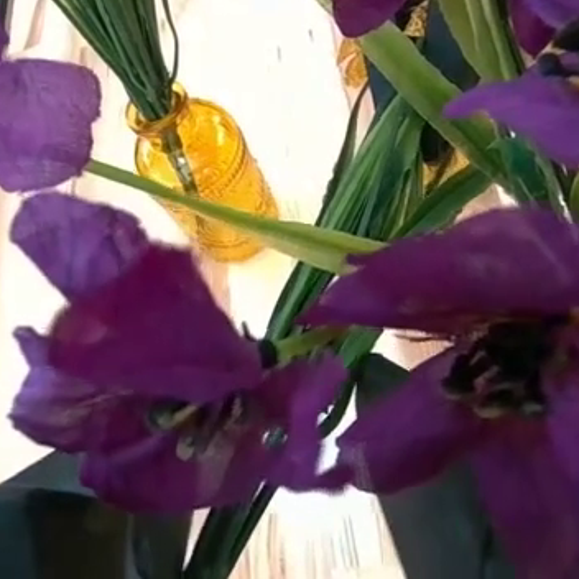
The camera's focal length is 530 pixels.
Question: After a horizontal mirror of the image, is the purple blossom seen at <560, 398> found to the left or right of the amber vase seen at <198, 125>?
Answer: left

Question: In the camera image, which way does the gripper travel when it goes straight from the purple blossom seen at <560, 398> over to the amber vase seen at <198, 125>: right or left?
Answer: left

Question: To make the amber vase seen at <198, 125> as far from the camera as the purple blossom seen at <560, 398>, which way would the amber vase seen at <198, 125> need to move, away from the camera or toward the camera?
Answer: toward the camera

